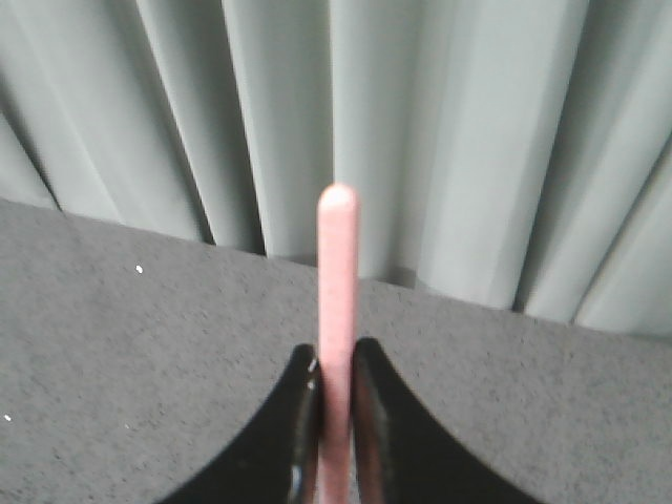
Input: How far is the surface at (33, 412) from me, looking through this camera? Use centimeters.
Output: The camera is separated from the surface at (33, 412) by 43.9 cm.
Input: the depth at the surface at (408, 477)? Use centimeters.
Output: Measured from the camera, the surface at (408, 477) is 6.4 cm away.
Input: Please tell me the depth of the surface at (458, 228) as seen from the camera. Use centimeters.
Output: Looking through the camera, the surface at (458, 228) is about 47.6 cm away.
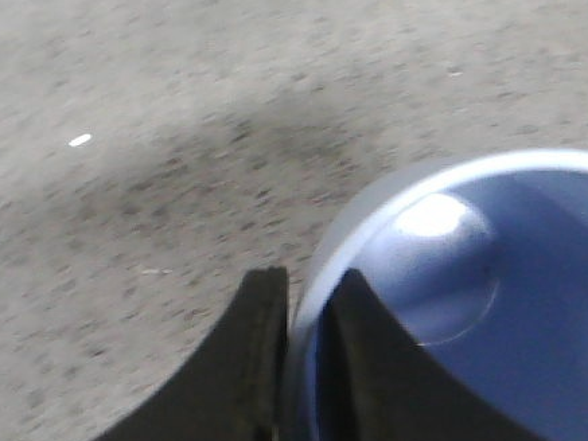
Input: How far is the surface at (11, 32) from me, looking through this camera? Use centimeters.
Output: The camera is separated from the surface at (11, 32) by 24.0 cm.
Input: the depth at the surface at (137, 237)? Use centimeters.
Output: Measured from the camera, the surface at (137, 237) is 24.2 cm away.
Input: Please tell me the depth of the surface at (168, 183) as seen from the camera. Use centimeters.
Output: Looking through the camera, the surface at (168, 183) is about 24.4 cm away.
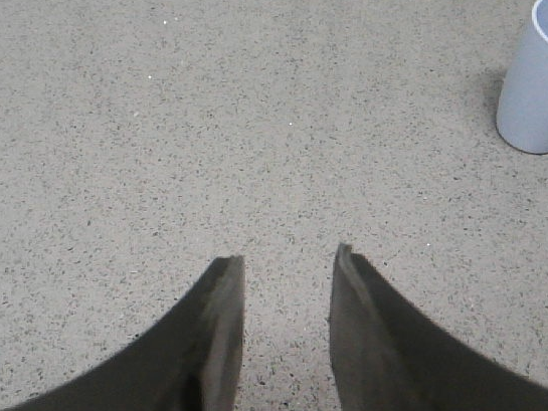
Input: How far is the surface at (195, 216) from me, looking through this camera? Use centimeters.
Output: The camera is separated from the surface at (195, 216) by 35.9 cm.
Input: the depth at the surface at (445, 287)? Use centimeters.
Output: Measured from the camera, the surface at (445, 287) is 32.9 cm away.
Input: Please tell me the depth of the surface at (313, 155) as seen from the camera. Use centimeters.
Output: Looking through the camera, the surface at (313, 155) is about 38.7 cm away.
